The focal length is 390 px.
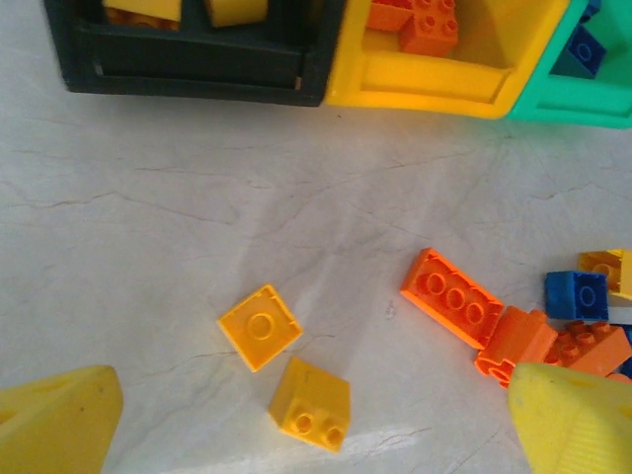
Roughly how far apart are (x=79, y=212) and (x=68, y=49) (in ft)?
0.236

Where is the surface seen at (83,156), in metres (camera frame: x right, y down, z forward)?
(-0.112, -0.040, 0.190)

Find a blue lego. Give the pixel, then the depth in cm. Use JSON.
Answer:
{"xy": [585, 51], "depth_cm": 28.2}

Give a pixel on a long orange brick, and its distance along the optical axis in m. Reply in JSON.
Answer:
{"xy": [454, 297], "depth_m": 0.235}

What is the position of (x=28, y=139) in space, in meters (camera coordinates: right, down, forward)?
(-0.135, -0.047, 0.183)

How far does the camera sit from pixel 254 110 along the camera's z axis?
221 millimetres

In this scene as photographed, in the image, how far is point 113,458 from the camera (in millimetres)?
175

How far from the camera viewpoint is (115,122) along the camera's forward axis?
7.73 inches

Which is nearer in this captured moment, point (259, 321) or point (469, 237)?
point (259, 321)

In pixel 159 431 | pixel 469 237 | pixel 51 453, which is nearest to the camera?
pixel 51 453

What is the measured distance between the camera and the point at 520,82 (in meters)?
0.224

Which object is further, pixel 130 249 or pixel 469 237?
pixel 469 237

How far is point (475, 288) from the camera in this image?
0.773ft

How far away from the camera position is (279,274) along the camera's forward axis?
0.212 m

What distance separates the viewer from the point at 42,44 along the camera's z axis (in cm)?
19.1

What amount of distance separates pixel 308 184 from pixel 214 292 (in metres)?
0.080

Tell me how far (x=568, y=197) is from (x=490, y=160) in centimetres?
7.4

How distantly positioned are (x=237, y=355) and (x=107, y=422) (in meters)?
0.112

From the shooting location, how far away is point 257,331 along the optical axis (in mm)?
192
